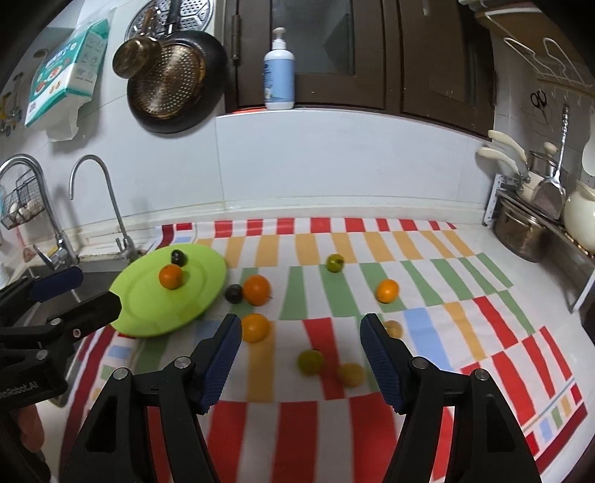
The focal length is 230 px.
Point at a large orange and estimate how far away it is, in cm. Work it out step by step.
Location: (257, 287)
Endpoints: (256, 275), (256, 305)
Span in the image = 305 - 275 = 30 px
Real span ≈ 4.0 cm
Depth = focal length × real span / span in the image = 230 × 4.0 / 30 = 30.7 cm
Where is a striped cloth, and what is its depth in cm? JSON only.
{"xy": [277, 425], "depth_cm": 17.1}
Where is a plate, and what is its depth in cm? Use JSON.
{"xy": [153, 311], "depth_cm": 27.9}
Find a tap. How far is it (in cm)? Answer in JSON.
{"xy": [129, 252], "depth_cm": 39.0}
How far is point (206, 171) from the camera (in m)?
0.43
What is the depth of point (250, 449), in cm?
14.8
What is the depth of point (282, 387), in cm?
20.6
